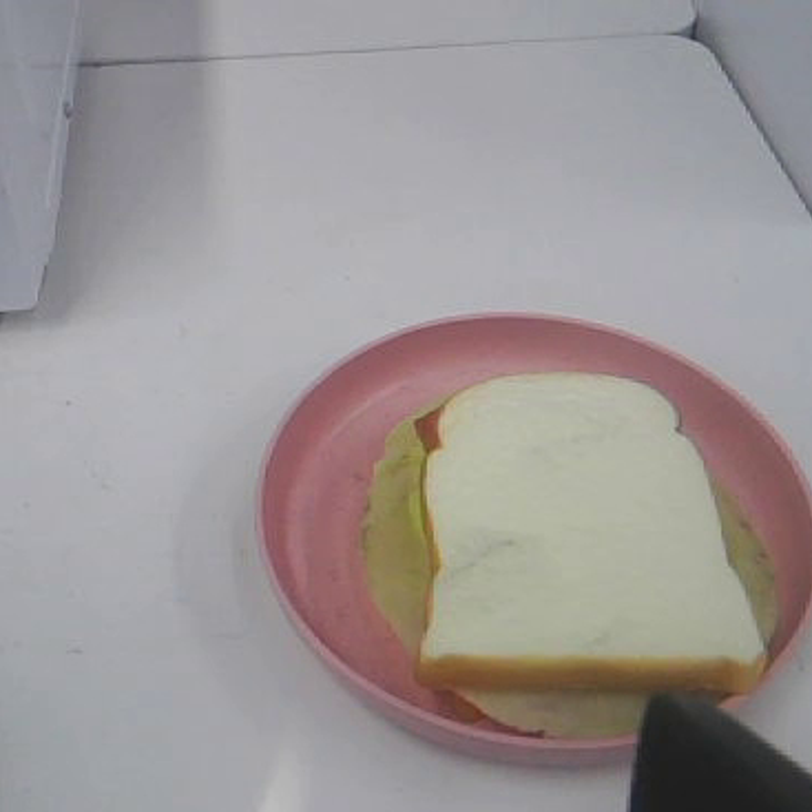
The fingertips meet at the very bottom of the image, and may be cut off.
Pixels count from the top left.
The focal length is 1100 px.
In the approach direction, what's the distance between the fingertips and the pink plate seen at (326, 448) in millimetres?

Approx. 335mm.

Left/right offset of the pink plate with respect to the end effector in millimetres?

12mm right.

